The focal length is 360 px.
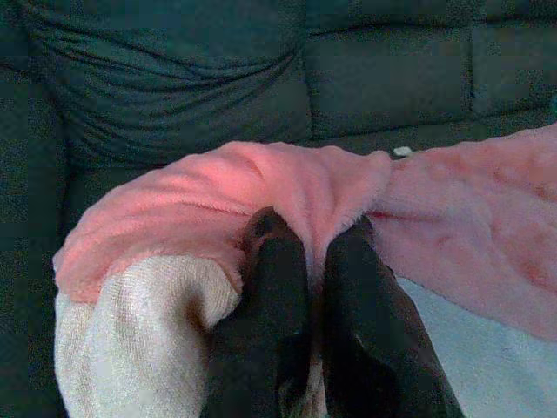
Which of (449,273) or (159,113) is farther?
(159,113)

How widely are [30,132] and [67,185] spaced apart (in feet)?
0.32

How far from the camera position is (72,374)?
7.8cm

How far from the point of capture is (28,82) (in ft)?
1.80

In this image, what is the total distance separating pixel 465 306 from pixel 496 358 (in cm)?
1.4

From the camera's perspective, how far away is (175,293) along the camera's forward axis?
0.06m

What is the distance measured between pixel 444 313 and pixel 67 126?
64.5 cm

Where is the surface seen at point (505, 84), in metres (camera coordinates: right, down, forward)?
(0.618, -0.343, 0.969)

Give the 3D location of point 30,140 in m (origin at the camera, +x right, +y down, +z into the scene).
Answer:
(-0.334, -0.090, 0.467)

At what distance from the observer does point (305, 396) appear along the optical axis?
0.07 meters

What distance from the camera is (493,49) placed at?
93.8cm

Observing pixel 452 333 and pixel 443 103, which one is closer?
pixel 452 333

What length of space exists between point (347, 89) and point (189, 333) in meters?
0.79

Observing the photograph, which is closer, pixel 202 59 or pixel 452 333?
pixel 452 333

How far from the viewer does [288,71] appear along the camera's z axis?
2.370ft

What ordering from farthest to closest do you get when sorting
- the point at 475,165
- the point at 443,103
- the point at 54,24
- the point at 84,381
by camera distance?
1. the point at 443,103
2. the point at 54,24
3. the point at 475,165
4. the point at 84,381

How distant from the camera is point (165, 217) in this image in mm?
105

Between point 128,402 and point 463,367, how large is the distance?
0.256 ft

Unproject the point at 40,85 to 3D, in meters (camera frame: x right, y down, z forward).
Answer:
(-0.386, -0.196, 0.564)

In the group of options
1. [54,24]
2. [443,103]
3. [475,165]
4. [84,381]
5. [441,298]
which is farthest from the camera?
[443,103]

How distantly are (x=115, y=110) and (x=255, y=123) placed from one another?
0.25 m

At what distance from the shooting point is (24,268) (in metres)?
0.34

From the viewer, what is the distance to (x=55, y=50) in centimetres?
53.7
